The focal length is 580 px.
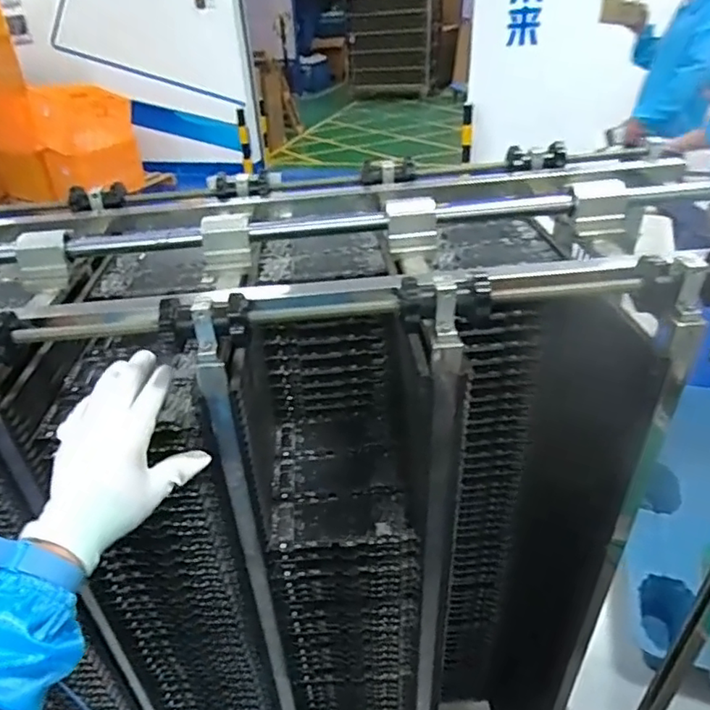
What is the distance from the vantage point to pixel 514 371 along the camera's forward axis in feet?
2.54

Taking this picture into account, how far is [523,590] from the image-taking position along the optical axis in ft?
3.72

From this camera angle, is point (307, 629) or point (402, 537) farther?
point (307, 629)

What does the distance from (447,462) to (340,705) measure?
0.51 metres

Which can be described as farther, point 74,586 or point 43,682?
point 74,586

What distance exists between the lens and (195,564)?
61.0 centimetres

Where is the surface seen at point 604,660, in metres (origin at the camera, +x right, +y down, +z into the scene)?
(0.665, 0.831, 1.511)

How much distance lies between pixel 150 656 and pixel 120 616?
9.6 cm

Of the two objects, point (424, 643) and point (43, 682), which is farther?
point (424, 643)

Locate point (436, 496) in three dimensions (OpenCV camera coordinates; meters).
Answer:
(0.079, 0.146, 0.574)

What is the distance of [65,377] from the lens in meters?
0.58

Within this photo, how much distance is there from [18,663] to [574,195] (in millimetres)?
669

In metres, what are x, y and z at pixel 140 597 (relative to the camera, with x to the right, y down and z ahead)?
(-0.251, 0.284, 0.627)

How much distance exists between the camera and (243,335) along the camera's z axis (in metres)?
0.48

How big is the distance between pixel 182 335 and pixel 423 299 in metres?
0.20

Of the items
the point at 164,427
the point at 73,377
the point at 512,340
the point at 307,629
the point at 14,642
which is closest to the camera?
the point at 14,642

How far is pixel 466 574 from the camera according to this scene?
3.154 feet

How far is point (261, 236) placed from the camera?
0.67 meters

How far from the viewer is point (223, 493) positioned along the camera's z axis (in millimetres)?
554

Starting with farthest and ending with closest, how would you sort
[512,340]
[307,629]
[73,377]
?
[512,340] > [307,629] > [73,377]

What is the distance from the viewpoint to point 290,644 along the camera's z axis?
27.64 inches

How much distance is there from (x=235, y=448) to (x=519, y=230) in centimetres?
49.3

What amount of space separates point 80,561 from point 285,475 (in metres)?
0.31
